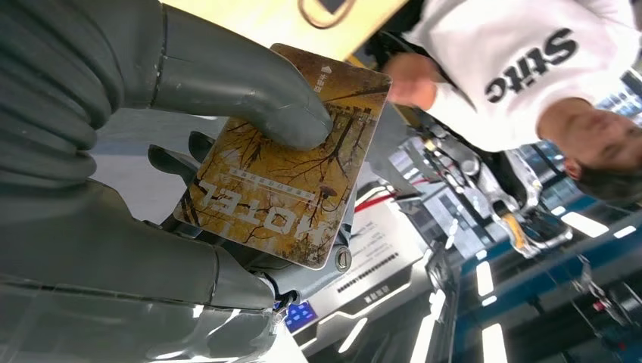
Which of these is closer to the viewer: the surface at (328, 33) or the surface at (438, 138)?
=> The surface at (328, 33)
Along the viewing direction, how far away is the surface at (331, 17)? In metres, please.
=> 0.531 m
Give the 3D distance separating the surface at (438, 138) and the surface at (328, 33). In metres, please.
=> 1.476 m
